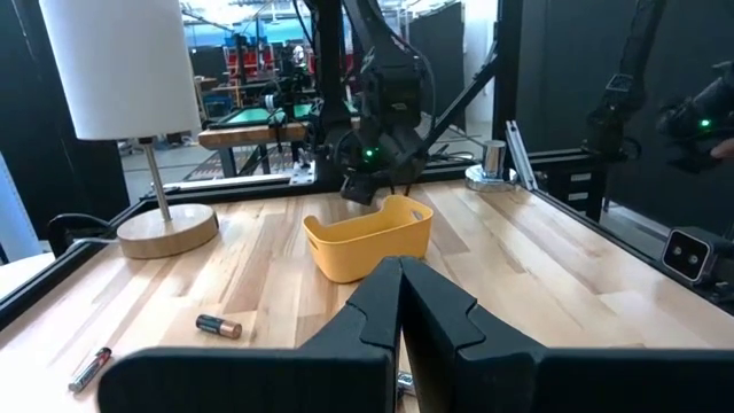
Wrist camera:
To put the yellow tray at pixel (352, 242) where the battery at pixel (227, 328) is, should it go right or left in the photo?
A) right B) left
Answer:
B
Quick one: in the image, is the yellow tray at pixel (352, 242) down or up from the battery?
A) up B) down
Answer:
A
